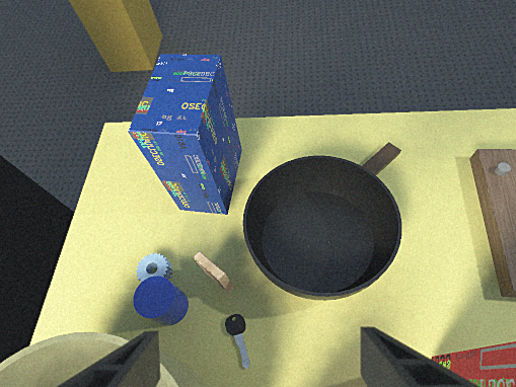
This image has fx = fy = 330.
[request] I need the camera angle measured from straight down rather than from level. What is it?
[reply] 31 deg
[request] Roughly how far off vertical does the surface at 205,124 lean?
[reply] 1 deg
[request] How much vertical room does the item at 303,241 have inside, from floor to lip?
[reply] 4.6 cm
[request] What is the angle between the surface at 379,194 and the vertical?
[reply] 5 deg
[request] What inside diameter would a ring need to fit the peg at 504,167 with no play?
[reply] 1.1 cm
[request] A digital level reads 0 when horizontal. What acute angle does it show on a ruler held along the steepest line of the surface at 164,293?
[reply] 0 deg
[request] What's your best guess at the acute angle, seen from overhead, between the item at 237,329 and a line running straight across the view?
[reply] 73 deg
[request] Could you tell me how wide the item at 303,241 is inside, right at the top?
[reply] 13.3 cm
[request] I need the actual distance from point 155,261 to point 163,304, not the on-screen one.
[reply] 6.1 cm
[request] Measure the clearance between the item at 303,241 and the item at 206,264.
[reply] 2.7 cm
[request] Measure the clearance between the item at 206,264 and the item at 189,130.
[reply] 6.1 cm
